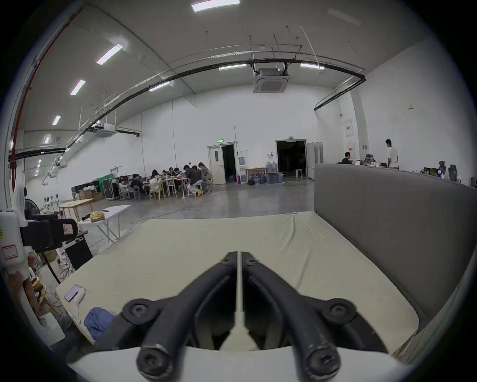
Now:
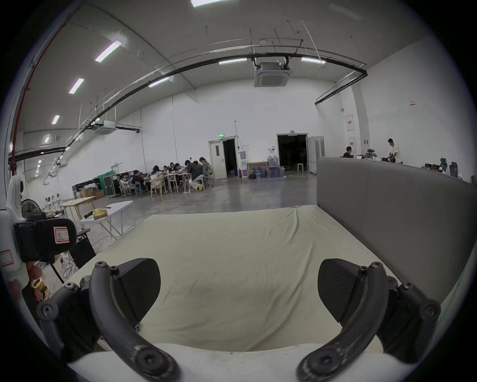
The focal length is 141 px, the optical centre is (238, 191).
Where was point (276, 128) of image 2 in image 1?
[275, 134]
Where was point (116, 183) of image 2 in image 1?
[115, 186]
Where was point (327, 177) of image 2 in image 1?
[324, 184]
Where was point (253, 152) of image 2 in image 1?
[252, 158]
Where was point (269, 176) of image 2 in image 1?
[268, 182]
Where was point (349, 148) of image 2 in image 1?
[347, 153]
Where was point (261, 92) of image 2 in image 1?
[261, 98]
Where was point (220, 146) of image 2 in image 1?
[219, 151]
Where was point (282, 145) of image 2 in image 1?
[281, 150]
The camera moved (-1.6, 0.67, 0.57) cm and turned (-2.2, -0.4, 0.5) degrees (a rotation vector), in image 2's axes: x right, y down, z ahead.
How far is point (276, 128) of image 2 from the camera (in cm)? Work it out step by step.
Same point in image 1: (275, 134)
Lens distortion: too large to triangulate
Estimated depth ≈ 653.1 cm
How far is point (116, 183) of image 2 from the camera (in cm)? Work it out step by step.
Same point in image 1: (115, 186)
Lens distortion: too large to triangulate
Estimated depth ≈ 605.6 cm
